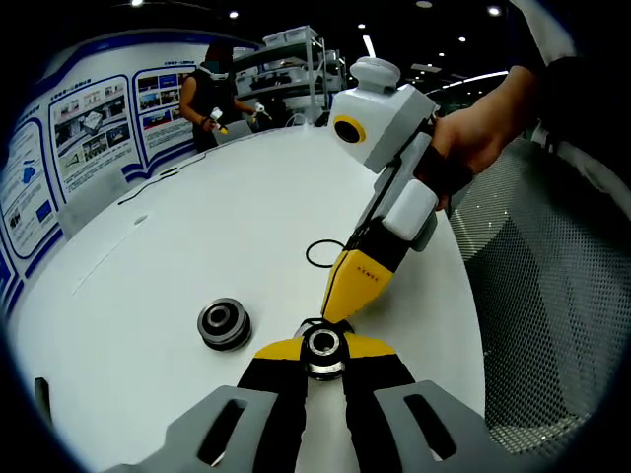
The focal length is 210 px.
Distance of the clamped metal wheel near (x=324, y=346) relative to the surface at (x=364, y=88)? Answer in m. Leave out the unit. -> 0.187
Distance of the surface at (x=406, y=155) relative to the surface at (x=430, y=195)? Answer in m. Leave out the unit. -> 0.037
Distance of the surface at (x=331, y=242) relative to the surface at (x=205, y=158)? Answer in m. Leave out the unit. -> 0.885
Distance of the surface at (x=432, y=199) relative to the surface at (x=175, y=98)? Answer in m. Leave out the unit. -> 2.765
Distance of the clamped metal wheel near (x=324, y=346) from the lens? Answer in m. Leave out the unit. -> 0.126
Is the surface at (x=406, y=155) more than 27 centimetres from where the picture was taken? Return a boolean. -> False
